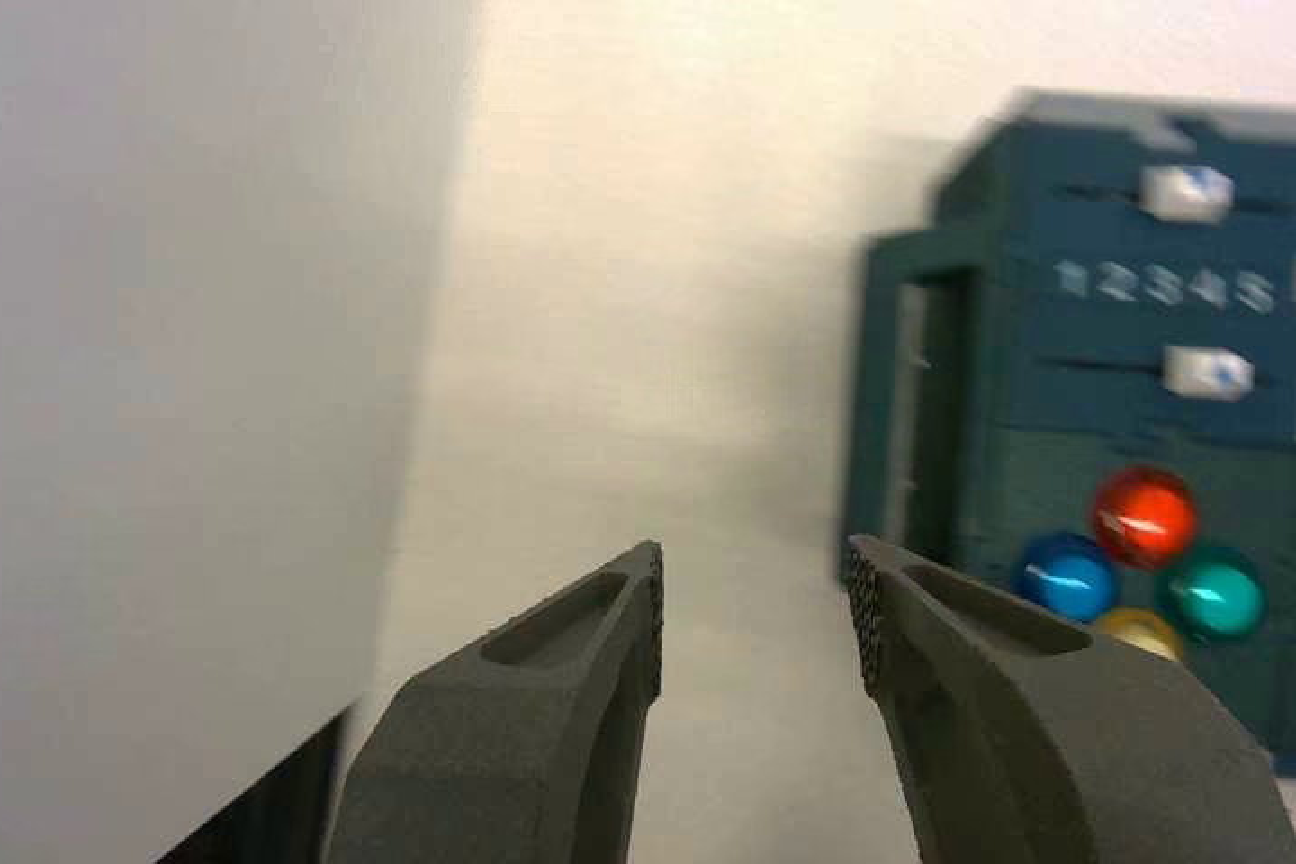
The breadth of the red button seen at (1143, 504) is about 3.2 centimeters.
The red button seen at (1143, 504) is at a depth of 24.7 centimeters.
